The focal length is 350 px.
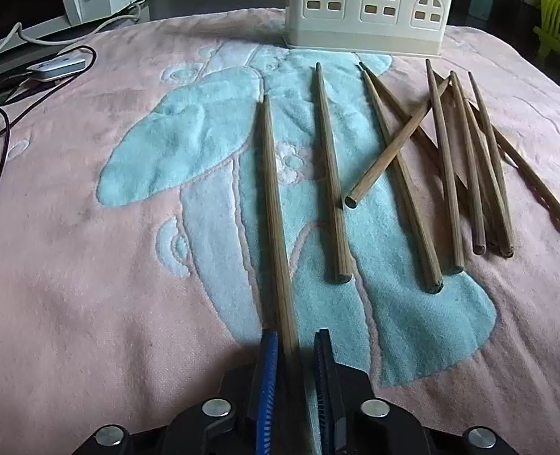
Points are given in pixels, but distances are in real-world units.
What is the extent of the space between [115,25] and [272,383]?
0.739 m

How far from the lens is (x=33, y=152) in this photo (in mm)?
225

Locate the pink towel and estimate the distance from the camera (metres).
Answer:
(67,311), 0.133 metres

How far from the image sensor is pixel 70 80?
12.81 inches

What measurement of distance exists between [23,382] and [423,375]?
6.53 inches

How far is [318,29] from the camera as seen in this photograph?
33.9 cm

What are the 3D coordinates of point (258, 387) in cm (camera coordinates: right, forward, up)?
(-0.6, 8.1, -4.0)

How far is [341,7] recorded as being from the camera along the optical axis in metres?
0.320

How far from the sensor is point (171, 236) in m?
0.166

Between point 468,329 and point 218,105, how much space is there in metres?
0.224

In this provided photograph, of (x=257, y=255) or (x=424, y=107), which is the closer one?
(x=257, y=255)

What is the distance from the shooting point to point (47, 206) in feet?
0.593

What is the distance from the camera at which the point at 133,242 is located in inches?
6.36

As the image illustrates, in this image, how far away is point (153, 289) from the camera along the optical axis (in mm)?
144

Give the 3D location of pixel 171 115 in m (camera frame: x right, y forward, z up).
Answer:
(-0.081, 0.246, 0.085)

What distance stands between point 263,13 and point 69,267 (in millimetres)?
508

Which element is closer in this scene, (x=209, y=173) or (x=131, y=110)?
(x=209, y=173)

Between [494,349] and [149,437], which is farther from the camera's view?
[494,349]
